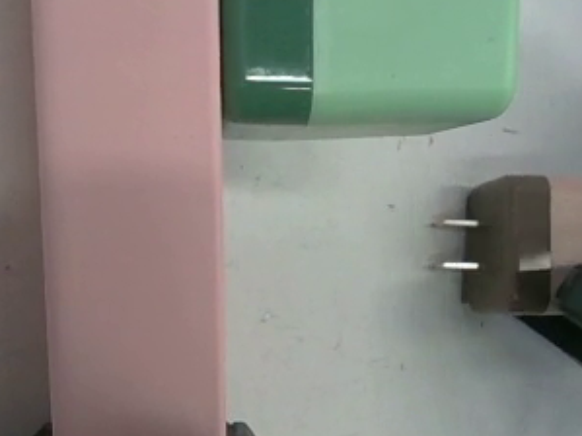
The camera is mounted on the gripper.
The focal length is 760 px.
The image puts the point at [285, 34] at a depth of 11.6 cm.
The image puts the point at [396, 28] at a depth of 12.2 cm.
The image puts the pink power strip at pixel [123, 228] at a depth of 10.8 cm.
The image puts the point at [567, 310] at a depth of 20.2 cm.
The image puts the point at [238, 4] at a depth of 11.6 cm.
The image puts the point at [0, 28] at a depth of 13.6 cm.
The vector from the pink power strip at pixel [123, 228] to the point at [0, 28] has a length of 5.3 cm.
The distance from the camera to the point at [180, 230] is 11.0 cm.
